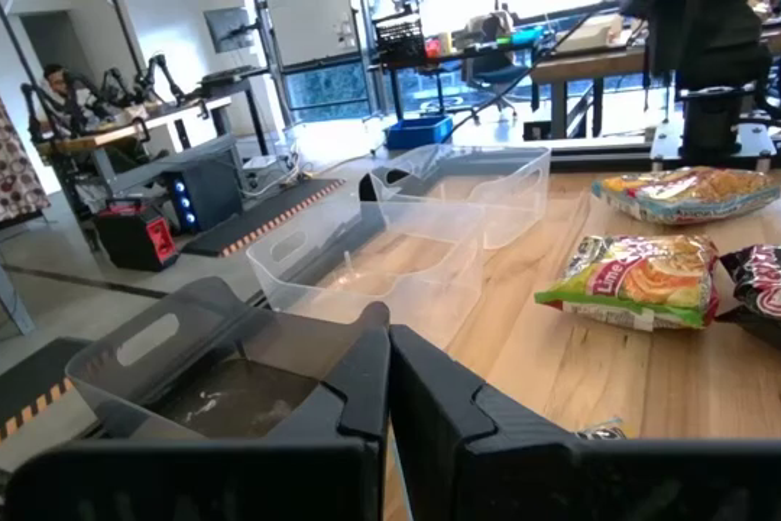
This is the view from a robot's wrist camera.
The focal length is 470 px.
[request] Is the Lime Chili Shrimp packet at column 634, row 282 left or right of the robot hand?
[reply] right
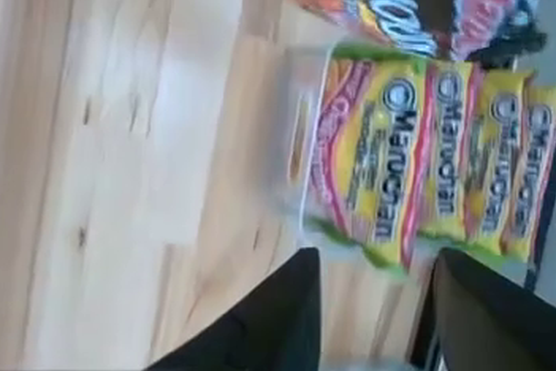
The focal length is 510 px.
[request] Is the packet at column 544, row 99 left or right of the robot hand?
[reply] right
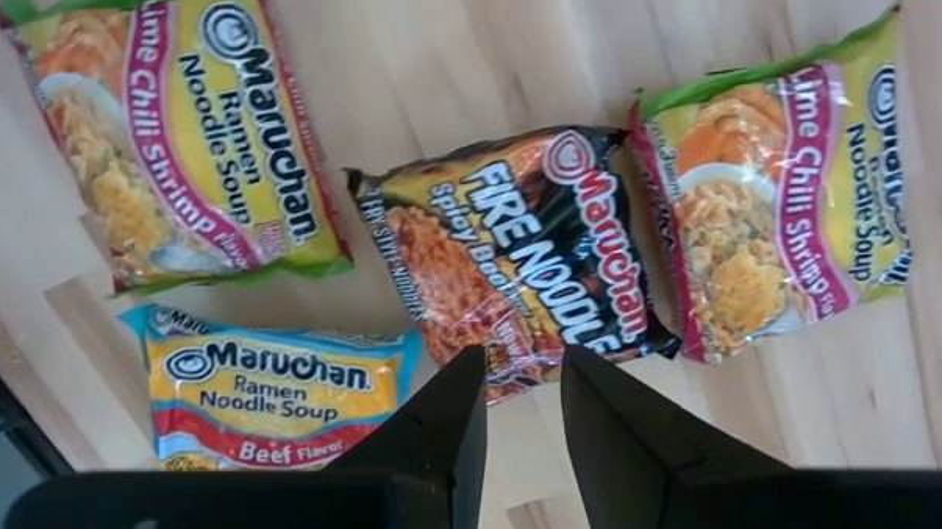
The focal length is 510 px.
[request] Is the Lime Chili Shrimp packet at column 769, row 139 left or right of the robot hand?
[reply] right
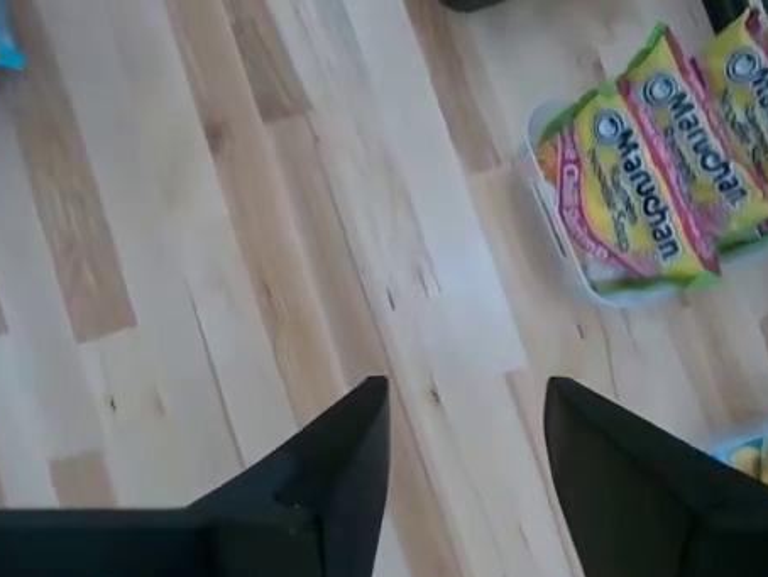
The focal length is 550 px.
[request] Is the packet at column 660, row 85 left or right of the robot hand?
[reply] right
